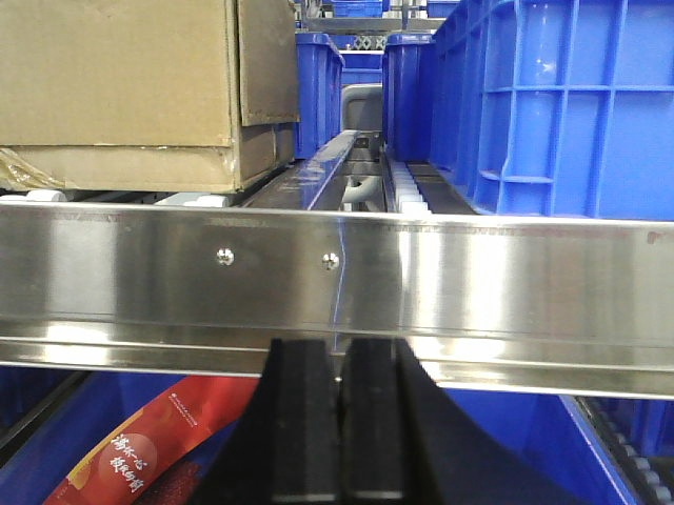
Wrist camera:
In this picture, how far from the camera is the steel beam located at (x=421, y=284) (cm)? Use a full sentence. The steel beam located at (x=421, y=284) sits 28.1 centimeters from the camera.
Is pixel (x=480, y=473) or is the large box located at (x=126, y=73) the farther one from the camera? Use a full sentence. As for pixel (x=480, y=473) and the large box located at (x=126, y=73), the farther away is the large box located at (x=126, y=73).
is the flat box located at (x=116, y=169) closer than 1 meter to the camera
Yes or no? Yes.
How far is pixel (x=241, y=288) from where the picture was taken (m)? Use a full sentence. From where the picture was taken, pixel (x=241, y=288) is about 0.292 meters away.
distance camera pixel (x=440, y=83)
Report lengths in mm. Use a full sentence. The camera is separated from pixel (x=440, y=83) by 616 millimeters.
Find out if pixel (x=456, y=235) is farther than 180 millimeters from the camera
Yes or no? Yes.
